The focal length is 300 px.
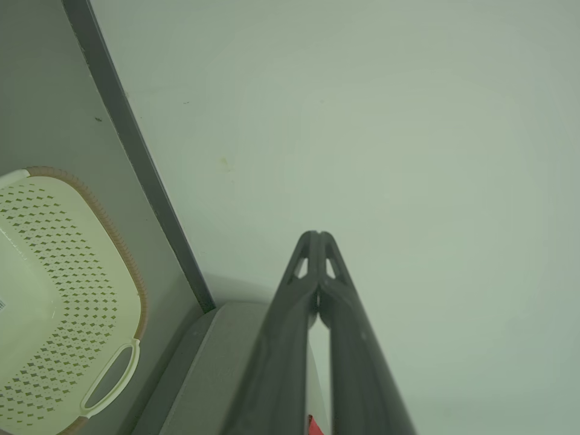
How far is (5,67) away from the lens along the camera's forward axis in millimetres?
337

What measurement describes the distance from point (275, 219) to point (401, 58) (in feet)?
0.937

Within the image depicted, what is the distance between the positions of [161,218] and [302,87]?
33.8 centimetres

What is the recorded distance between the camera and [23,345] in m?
0.357

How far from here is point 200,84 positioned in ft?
1.396

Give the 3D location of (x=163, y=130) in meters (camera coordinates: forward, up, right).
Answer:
(0.474, 0.135, -0.195)

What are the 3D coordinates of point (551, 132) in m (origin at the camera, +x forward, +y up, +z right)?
(0.321, 0.103, 0.314)

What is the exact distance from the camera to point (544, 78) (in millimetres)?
305

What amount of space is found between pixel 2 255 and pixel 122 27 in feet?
1.093

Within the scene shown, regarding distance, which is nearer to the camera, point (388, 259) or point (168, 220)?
point (388, 259)

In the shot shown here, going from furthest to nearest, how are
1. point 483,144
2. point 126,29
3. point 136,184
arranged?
point 136,184 → point 126,29 → point 483,144

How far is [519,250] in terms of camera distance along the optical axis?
1.283ft

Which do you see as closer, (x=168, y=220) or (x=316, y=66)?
(x=316, y=66)

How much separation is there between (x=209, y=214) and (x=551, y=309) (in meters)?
0.597

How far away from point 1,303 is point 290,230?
37.4 centimetres

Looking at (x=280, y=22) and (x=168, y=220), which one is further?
(x=168, y=220)

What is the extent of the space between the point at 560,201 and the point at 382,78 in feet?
0.932

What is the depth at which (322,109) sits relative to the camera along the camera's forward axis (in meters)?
0.390

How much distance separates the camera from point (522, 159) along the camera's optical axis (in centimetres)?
34.3

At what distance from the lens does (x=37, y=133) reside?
377mm

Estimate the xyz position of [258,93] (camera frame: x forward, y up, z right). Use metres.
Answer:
(0.406, 0.168, -0.041)

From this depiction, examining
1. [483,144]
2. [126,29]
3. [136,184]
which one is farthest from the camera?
[136,184]

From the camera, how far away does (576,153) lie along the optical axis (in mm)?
322
